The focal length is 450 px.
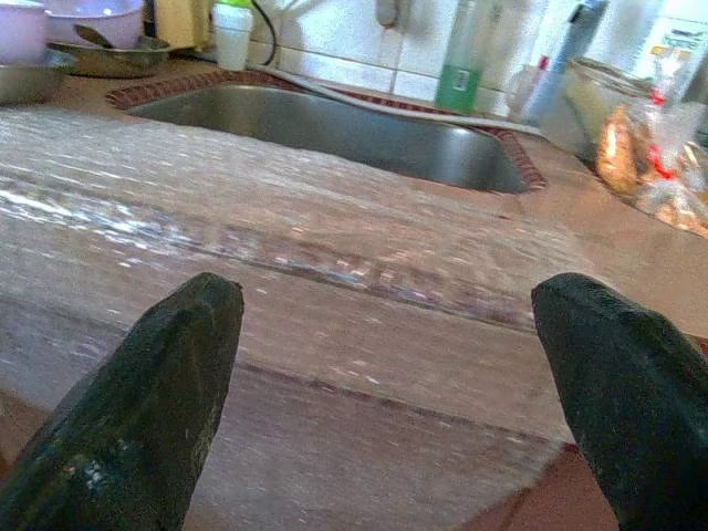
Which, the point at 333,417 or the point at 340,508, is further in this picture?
the point at 340,508

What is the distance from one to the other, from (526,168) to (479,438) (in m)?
0.305

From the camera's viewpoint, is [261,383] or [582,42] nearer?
[261,383]

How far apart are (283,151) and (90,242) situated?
0.153 meters

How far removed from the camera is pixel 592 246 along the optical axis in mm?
289

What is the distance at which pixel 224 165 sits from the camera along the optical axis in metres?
0.295

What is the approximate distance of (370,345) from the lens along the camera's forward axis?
23.2 centimetres

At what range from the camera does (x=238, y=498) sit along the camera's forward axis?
39.3 cm

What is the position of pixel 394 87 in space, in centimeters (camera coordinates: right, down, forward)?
(6.1, -27.7, 71.7)

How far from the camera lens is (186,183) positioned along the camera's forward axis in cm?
26.1

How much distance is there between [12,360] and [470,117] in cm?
57.5

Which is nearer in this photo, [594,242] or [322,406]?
[322,406]

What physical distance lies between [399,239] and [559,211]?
16.7 cm

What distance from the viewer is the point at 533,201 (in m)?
0.355

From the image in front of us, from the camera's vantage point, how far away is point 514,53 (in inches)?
26.41

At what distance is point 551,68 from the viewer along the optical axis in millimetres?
596

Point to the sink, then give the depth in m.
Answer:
(333, 121), 0.660 m

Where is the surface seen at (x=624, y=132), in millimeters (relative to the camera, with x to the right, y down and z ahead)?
(278, -131, 458)
